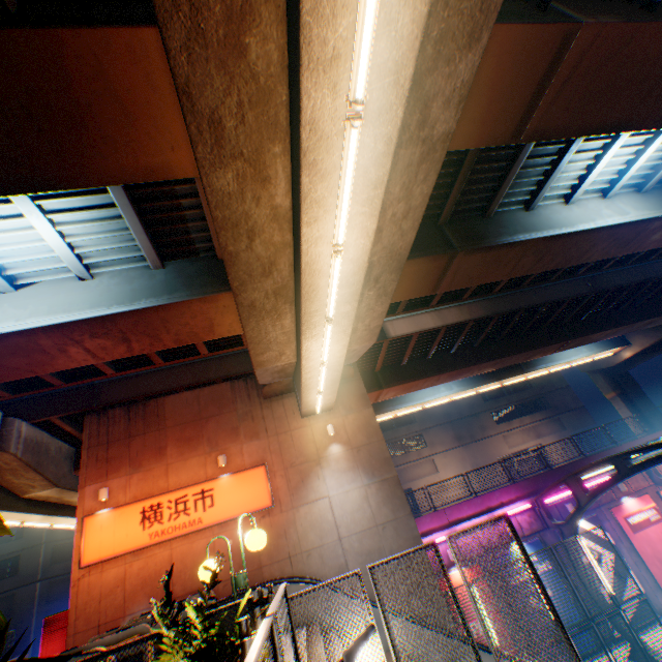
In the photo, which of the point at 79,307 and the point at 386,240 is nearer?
the point at 386,240

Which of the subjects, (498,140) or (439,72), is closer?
(439,72)

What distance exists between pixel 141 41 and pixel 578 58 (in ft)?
24.8

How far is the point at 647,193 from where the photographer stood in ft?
42.2

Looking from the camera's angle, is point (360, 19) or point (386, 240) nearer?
point (360, 19)

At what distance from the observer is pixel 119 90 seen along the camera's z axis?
470 cm

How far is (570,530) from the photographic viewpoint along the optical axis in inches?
598

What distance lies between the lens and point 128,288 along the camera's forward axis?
8672 mm

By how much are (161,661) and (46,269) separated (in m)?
8.76

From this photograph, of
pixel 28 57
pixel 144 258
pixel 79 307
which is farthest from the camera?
pixel 144 258

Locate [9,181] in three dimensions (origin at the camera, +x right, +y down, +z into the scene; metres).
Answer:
(-5.08, -2.36, 5.23)

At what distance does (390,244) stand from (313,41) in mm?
4603

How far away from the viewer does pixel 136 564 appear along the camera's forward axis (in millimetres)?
11703

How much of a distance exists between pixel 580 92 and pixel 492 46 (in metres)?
2.75

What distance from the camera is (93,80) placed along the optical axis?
453 centimetres

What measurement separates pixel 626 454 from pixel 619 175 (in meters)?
10.0

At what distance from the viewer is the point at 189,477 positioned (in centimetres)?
1330

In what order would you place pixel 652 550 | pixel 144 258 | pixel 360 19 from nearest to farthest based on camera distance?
pixel 360 19 → pixel 144 258 → pixel 652 550

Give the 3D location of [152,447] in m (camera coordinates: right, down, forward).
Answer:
(-7.44, 4.85, 13.80)

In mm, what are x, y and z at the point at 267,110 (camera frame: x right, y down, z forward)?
(-902, -3130, 4691)

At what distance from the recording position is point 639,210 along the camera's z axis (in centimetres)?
1223

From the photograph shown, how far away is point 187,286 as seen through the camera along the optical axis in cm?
885

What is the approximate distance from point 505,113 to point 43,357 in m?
12.5
